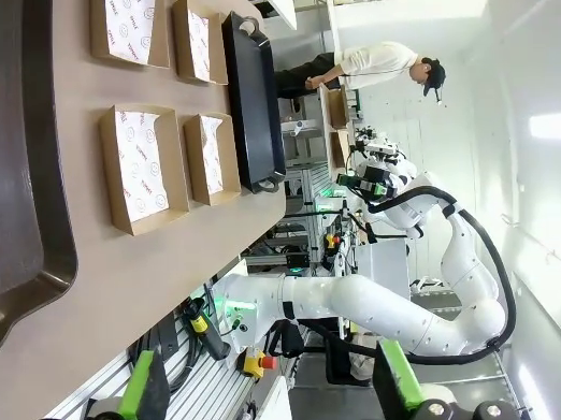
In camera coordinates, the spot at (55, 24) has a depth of 32cm.
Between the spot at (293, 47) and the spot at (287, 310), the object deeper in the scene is the spot at (293, 47).
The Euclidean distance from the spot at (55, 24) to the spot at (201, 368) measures 77cm.
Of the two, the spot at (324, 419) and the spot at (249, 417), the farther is the spot at (324, 419).
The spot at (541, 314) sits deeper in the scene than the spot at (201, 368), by 208cm.
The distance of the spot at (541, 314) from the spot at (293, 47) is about 357cm.
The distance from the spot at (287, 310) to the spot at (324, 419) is 318cm.
